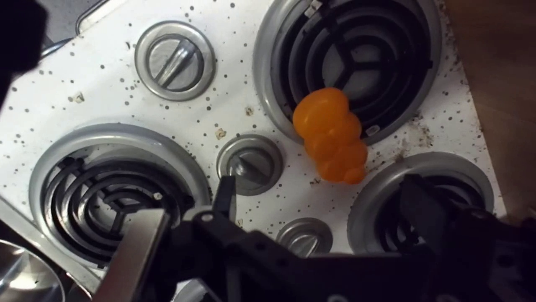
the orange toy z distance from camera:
21 cm
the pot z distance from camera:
31 cm
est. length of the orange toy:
8 cm
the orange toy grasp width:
4 cm
